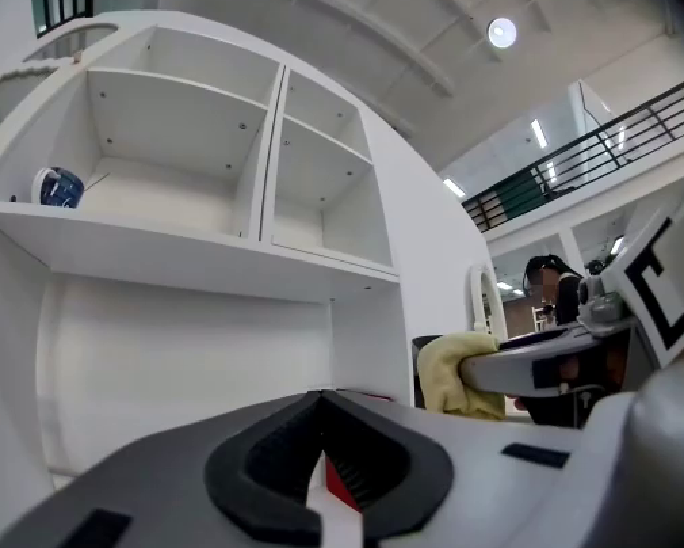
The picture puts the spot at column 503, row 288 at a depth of 465.7 cm.
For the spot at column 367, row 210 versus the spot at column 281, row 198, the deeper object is the spot at column 281, row 198.
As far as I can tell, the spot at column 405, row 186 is 113.6 cm from the camera.
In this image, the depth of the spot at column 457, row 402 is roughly 14.0 cm.
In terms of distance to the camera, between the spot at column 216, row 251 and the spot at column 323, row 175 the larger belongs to the spot at column 323, row 175.
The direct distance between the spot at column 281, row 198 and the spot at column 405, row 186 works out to 82.4 cm.
